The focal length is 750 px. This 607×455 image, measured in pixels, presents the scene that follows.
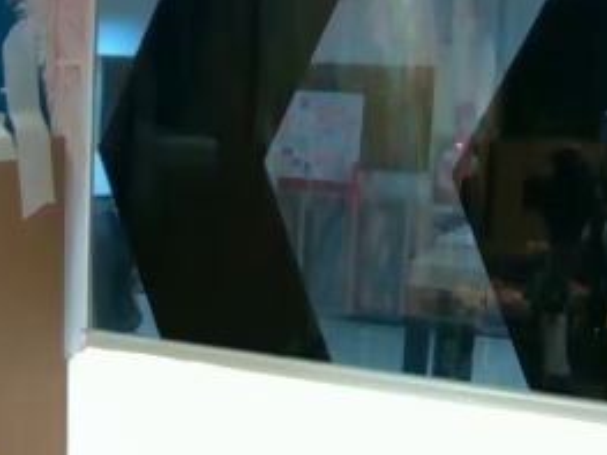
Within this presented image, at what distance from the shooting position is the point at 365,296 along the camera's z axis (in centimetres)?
80.3

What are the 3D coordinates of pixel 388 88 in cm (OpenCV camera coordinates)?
(8.9, -14.4, 77.8)

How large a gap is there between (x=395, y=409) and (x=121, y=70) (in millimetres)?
493

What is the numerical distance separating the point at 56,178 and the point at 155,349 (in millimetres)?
223

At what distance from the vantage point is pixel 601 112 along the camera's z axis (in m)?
0.707

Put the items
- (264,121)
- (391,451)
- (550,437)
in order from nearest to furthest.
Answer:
(550,437)
(391,451)
(264,121)

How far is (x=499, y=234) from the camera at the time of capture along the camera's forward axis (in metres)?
0.749

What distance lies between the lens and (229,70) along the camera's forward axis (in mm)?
838

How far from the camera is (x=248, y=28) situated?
2.711ft

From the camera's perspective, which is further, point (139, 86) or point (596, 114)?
point (139, 86)

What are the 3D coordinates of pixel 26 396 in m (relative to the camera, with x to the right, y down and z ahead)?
(-0.293, 0.179, 0.812)

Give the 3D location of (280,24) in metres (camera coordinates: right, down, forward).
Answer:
(-0.024, -0.219, 0.813)

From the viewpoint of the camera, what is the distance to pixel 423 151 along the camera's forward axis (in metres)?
0.770

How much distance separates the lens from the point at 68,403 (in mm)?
881

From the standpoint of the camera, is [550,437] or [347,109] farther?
[347,109]

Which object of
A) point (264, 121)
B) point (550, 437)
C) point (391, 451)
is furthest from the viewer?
point (264, 121)

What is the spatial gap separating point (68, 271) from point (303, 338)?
278 millimetres

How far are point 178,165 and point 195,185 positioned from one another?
0.102ft

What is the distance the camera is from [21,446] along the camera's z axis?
31.85 inches

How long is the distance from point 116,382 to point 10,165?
0.270m

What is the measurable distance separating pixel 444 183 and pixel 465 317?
0.458 ft

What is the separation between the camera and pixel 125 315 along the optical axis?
0.907 meters

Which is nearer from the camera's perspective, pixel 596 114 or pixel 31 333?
pixel 596 114
